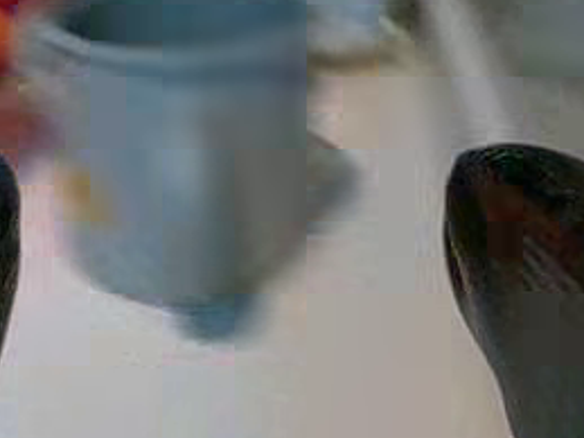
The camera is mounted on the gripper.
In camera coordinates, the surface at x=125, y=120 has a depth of 24.7 cm.
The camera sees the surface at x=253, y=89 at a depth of 24.8 cm.
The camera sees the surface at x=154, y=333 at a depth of 25.6 cm.
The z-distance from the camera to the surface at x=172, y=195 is 25.4 cm.
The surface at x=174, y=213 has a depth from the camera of 25.7 cm.
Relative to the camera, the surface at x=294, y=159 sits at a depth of 28.0 cm.
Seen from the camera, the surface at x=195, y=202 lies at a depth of 25.5 cm.
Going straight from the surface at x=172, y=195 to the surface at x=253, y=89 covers 3.7 cm.
